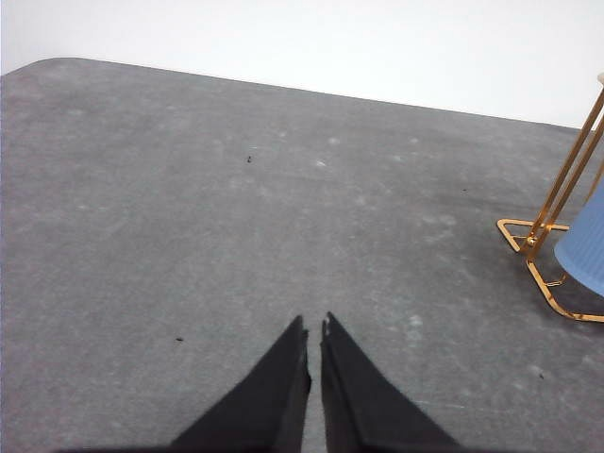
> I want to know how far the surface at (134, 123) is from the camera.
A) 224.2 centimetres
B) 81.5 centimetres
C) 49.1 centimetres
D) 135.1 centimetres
C)
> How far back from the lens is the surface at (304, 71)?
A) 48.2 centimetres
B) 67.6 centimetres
B)
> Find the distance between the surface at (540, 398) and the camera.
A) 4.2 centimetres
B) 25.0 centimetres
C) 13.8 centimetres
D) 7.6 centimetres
B)
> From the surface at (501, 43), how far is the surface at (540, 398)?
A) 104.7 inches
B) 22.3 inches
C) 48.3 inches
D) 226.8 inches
B)
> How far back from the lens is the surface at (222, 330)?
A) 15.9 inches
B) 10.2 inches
B)
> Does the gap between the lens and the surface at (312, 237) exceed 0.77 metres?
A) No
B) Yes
A)
